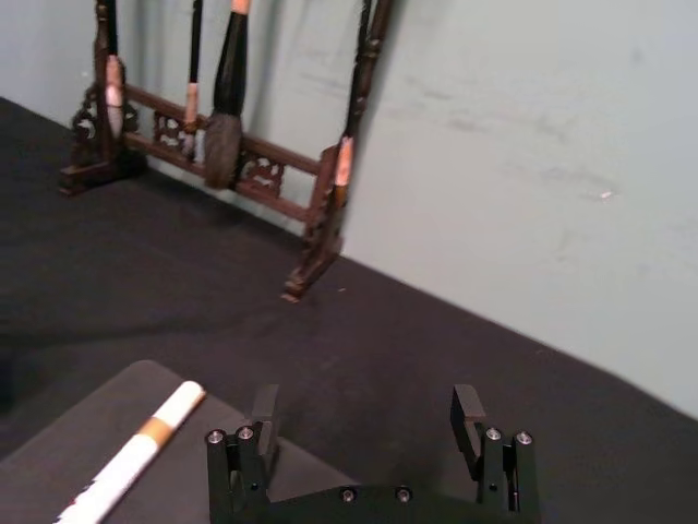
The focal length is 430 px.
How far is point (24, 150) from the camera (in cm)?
46.3
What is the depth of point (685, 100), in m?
0.282
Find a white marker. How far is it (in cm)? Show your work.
Location: (136, 460)
Edges: (121, 449), (144, 469)
Size in the image = sqrt((144 - 121)**2 + (469 - 449)**2) = 30 px
Actual size ~ 1.6 cm
Depth = focal length * actual size / size in the image = 430 * 1.6 / 30 = 22.9 cm
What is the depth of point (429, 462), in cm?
26.9
